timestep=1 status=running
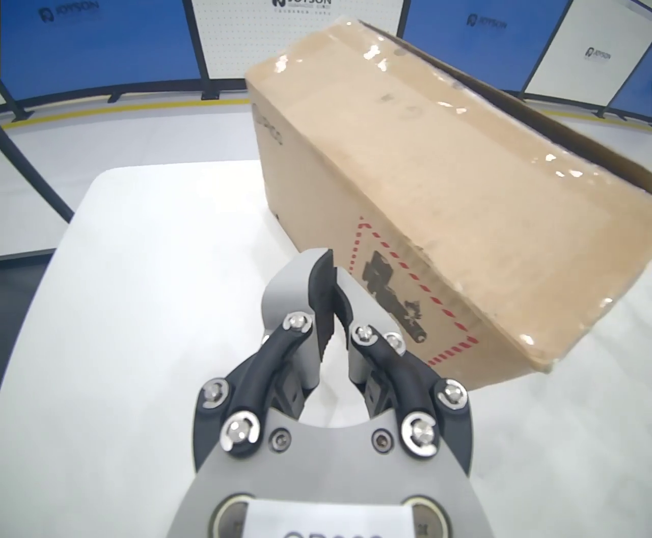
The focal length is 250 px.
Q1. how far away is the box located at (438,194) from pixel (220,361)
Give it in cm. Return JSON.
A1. {"value_cm": 23.9}

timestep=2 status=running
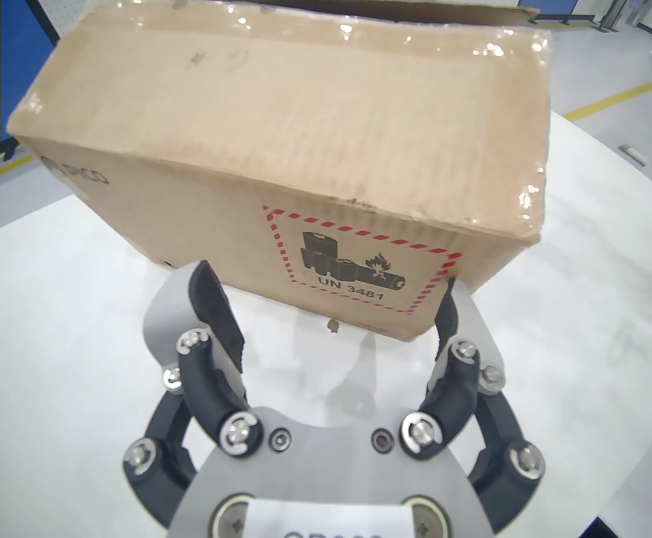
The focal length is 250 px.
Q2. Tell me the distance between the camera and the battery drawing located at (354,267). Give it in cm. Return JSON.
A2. {"value_cm": 13.5}

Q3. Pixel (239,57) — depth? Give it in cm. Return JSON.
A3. {"value_cm": 11.7}

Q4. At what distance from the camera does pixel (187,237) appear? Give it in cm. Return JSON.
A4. {"value_cm": 17.4}

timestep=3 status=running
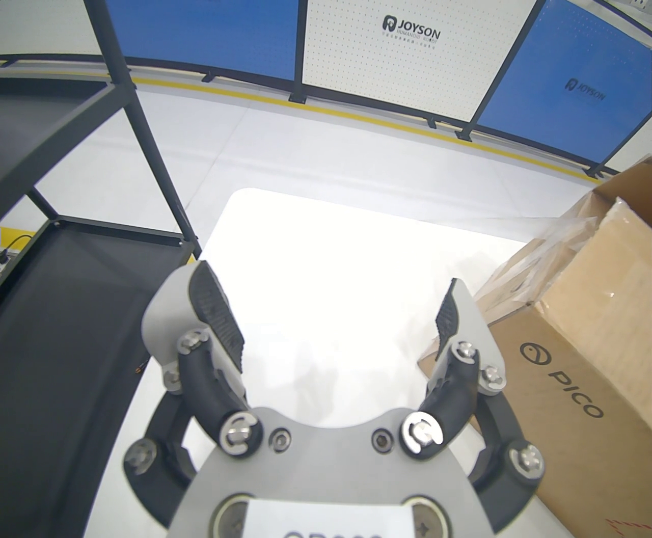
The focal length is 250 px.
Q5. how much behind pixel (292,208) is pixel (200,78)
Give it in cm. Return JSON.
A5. {"value_cm": 148.6}

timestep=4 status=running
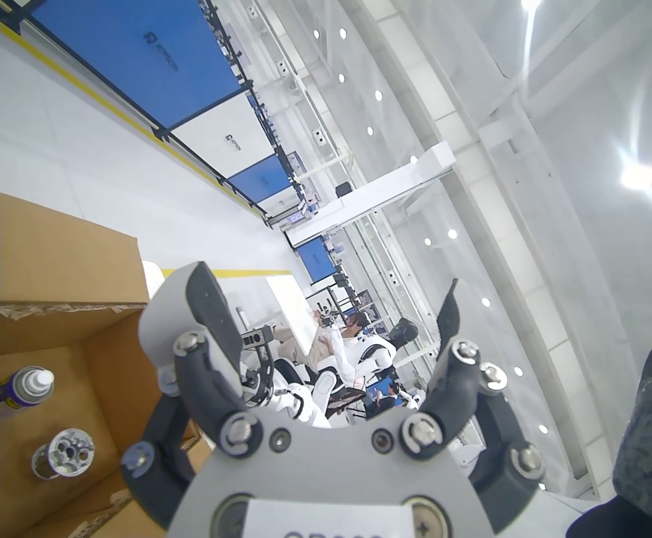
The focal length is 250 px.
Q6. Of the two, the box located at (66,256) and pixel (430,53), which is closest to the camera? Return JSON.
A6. {"value": "box located at (66,256)"}

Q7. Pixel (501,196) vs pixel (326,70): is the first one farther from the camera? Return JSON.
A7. {"value": false}

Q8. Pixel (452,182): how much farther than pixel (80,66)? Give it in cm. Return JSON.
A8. {"value_cm": 352.4}

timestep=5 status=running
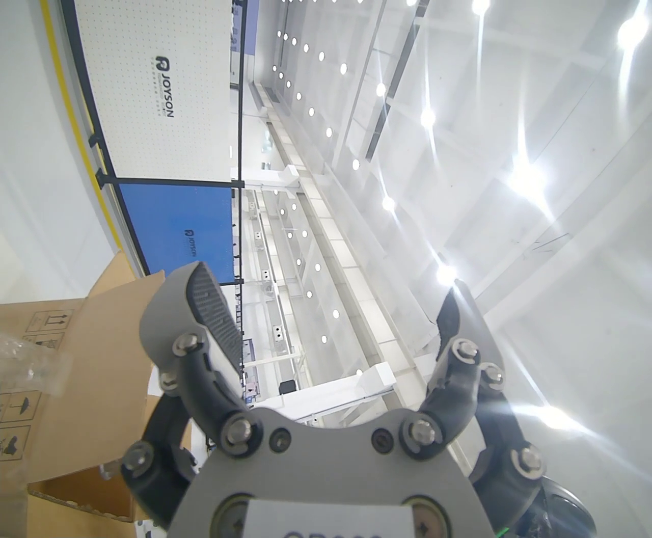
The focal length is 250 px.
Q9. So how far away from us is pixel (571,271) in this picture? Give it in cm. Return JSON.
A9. {"value_cm": 307.3}

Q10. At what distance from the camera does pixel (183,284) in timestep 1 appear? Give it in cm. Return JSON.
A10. {"value_cm": 27.8}

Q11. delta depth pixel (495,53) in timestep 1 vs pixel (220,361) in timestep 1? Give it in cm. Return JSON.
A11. {"value_cm": 167.0}

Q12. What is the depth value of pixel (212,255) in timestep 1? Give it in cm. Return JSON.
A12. {"value_cm": 30.3}

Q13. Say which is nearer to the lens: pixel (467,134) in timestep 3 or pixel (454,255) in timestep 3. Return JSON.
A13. {"value": "pixel (454,255) in timestep 3"}

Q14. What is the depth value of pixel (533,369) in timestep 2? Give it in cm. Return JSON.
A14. {"value_cm": 21.3}

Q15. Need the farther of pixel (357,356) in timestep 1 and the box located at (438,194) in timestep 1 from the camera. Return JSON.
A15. {"value": "box located at (438,194) in timestep 1"}

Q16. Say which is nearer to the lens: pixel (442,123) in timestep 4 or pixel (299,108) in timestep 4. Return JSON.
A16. {"value": "pixel (442,123) in timestep 4"}

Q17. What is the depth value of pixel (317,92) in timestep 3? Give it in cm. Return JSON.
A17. {"value_cm": 192.2}

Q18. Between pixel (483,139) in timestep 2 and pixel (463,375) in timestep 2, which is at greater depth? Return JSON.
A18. {"value": "pixel (483,139) in timestep 2"}

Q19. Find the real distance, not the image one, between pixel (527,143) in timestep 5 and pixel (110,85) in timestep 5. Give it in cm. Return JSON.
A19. {"value_cm": 477.5}

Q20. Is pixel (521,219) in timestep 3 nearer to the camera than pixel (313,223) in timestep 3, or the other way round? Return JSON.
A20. {"value": "pixel (313,223) in timestep 3"}

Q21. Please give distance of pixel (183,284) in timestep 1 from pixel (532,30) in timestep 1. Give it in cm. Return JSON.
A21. {"value_cm": 311.5}

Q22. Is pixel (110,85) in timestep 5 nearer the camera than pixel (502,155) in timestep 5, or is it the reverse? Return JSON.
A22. {"value": "pixel (110,85) in timestep 5"}

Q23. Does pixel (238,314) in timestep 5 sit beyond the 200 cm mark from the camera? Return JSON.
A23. {"value": true}

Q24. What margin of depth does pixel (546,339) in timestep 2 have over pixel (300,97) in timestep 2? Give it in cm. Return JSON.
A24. {"value_cm": 11.9}

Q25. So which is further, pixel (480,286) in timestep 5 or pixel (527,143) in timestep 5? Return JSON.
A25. {"value": "pixel (480,286) in timestep 5"}

